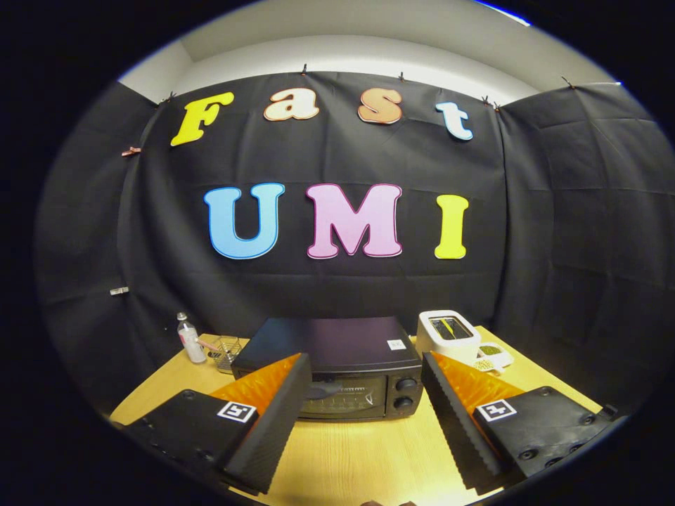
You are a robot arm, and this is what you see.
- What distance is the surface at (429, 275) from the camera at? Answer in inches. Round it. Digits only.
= 35
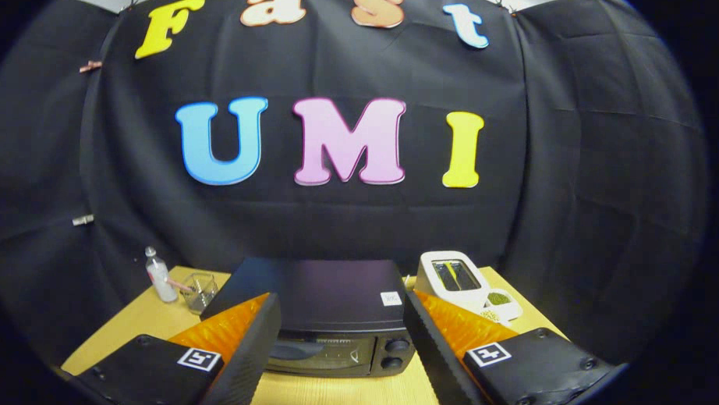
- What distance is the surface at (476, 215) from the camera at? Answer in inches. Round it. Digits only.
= 37
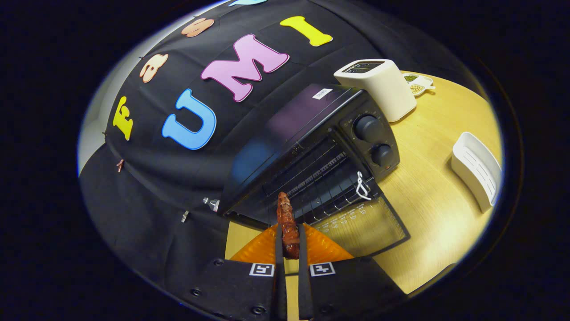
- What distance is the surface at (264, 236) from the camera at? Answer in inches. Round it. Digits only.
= 4
